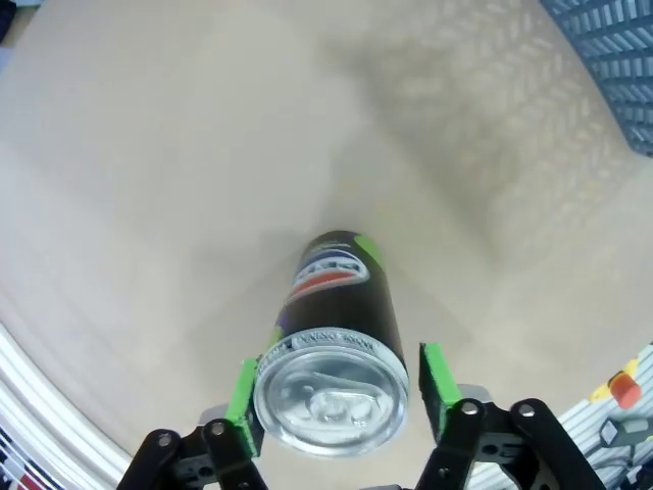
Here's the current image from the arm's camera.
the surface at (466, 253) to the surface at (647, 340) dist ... 22.6 centimetres
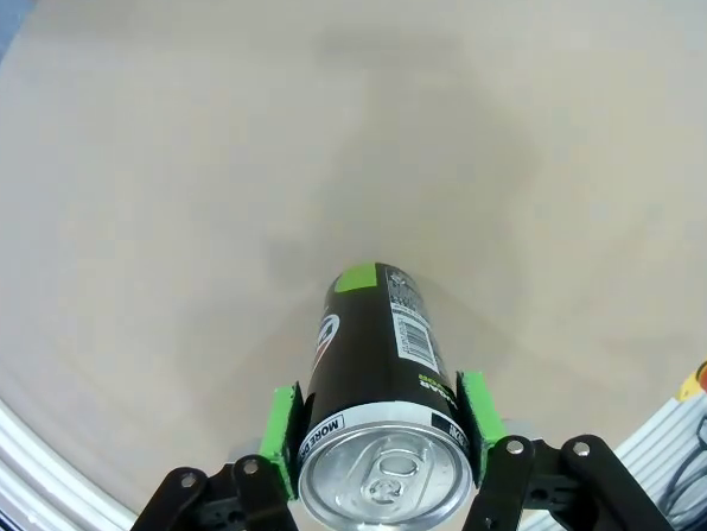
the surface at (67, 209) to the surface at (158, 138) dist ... 9.1 centimetres
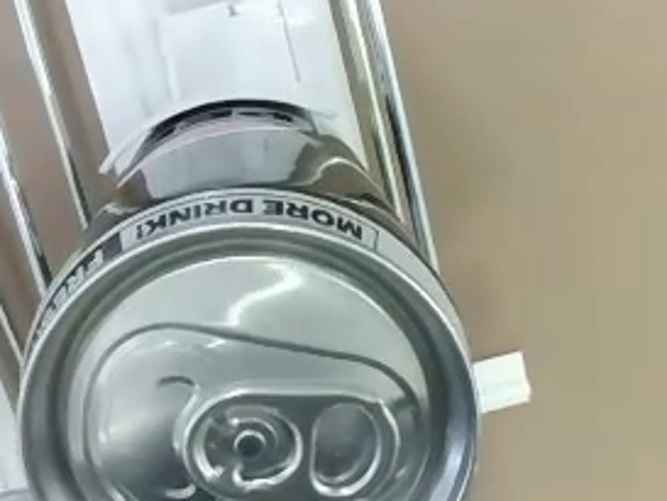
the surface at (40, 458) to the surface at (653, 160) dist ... 20.4 centimetres
